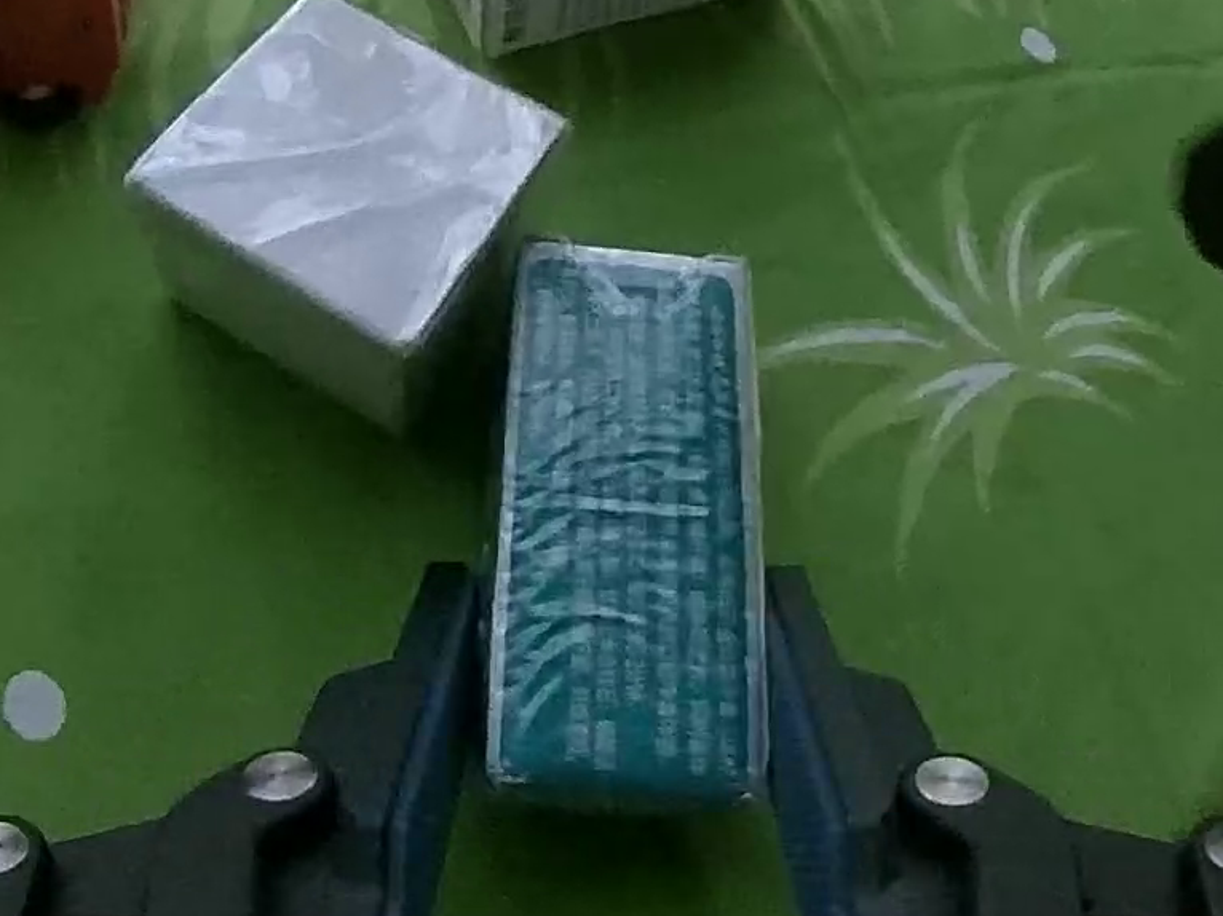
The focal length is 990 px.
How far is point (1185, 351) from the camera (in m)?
0.174
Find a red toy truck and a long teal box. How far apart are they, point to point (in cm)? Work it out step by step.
Red toy truck: at (0, 3), depth ≈ 12.7 cm
Long teal box: at (629, 600), depth ≈ 10.2 cm
Difference in the image plane ≈ 12.6 cm
Depth difference = 12.7 - 10.2 = 2.5 cm
Distance = √(difference in the image plane² + depth difference²) = √(12.6² + 2.5²) = 12.8 cm
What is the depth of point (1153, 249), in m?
0.183
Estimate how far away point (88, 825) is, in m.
0.103
